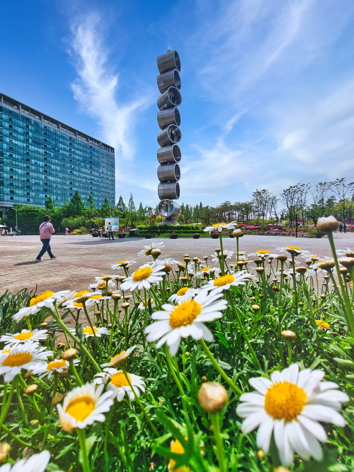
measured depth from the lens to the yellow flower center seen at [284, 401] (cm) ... 10.3
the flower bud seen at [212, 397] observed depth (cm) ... 9.0
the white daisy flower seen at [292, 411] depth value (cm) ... 10.1
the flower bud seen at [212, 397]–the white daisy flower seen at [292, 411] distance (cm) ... 3.8
